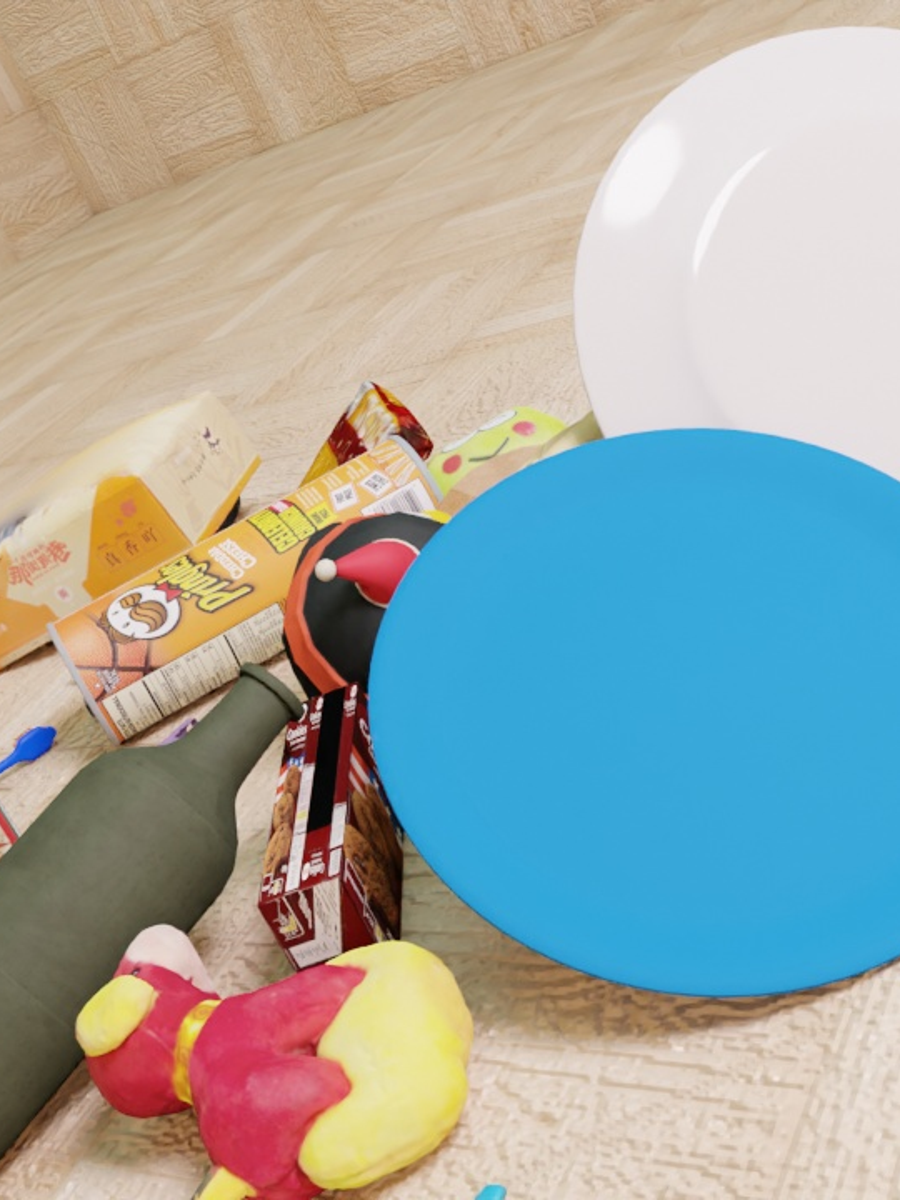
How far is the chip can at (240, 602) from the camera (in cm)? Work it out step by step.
Edge pixels: (76, 687), (435, 482)
Actual size across the view ≈ 22.4 cm
Size in the image = √((435 - 76)² + (687 - 482)²) = 413 px
Focal length ≈ 1530 px
Distance from the camera = focal length · actual size / size in the image = 1530 · 22.4 / 413 = 83.0 cm
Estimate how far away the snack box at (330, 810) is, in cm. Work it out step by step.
Edge pixels: (328, 692), (328, 960)
Actual size across the view ≈ 10.5 cm
Size in the image = 960 - 692 = 268 px
Distance from the camera = focal length · actual size / size in the image = 1530 · 10.5 / 268 = 59.9 cm
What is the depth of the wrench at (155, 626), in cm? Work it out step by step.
Edge pixels: (77, 685), (252, 585)
Actual size across the view ≈ 12.8 cm
Size in the image = √((252 - 77)² + (685 - 585)²) = 202 px
Distance from the camera = focal length · actual size / size in the image = 1530 · 12.8 / 202 = 97.0 cm
